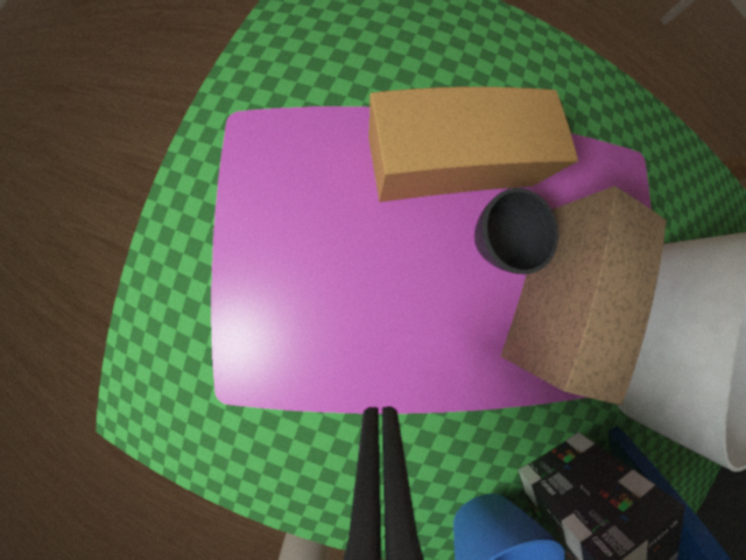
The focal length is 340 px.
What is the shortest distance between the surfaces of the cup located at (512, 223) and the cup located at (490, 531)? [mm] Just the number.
169
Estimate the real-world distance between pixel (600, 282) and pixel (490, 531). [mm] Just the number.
175
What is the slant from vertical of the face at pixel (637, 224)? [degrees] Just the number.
90
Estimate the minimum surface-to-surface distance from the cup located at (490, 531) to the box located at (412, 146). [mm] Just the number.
227
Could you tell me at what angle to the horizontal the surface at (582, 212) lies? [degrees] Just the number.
90
